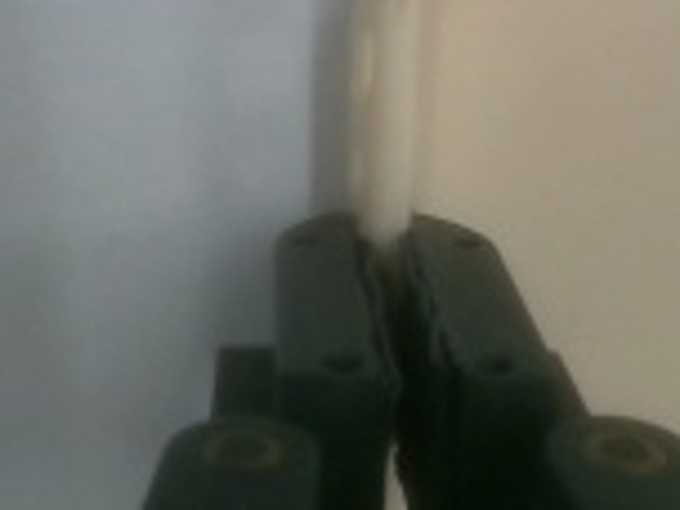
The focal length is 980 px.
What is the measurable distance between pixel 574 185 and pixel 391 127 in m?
0.02

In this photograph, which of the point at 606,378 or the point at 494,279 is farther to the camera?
the point at 606,378

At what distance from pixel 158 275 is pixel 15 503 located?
32 millimetres

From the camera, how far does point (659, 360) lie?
0.11m

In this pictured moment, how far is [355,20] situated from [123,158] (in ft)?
0.10

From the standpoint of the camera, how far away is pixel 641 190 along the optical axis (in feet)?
0.33

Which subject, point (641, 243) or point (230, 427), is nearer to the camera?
point (230, 427)

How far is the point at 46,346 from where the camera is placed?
108 mm

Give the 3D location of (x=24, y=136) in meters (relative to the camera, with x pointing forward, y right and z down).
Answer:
(0.103, -0.034, -0.013)

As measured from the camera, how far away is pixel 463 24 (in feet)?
0.30

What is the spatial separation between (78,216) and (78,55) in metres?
0.02

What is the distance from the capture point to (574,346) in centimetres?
10.5

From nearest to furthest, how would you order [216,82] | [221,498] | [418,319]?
1. [221,498]
2. [418,319]
3. [216,82]

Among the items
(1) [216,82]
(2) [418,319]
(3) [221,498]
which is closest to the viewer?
(3) [221,498]

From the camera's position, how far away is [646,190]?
0.10 m

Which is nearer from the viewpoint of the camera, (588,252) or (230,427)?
(230,427)

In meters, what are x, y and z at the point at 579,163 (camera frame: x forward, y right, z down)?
(0.098, 0.024, -0.009)

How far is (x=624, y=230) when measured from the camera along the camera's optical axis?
10.2 centimetres

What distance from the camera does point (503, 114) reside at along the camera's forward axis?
95 mm

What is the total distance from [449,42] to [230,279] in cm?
3.8

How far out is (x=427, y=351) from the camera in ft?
0.27

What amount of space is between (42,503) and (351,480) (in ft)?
0.17

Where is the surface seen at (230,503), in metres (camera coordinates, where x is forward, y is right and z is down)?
(0.063, -0.007, 0.016)
